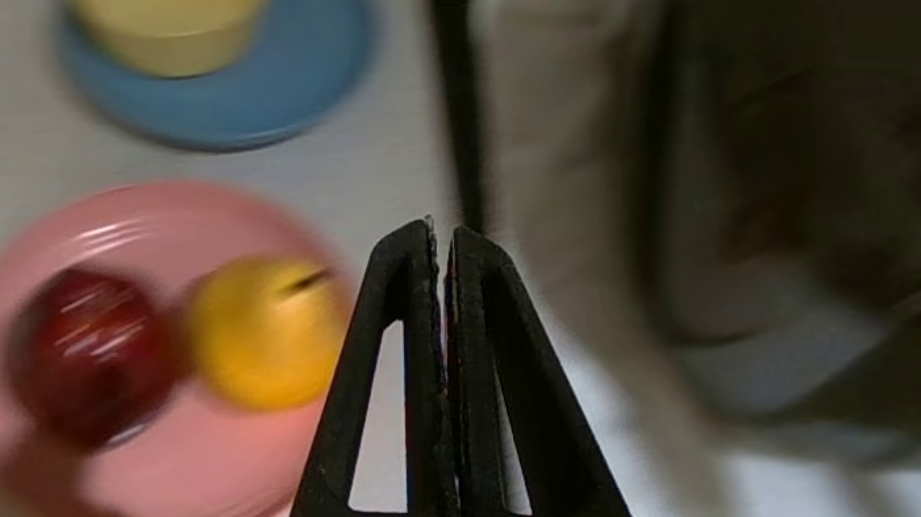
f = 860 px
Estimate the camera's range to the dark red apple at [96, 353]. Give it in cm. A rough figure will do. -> 32cm
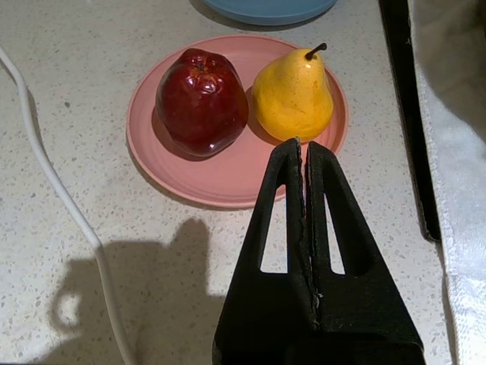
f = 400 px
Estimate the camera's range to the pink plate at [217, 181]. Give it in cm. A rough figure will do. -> 32cm
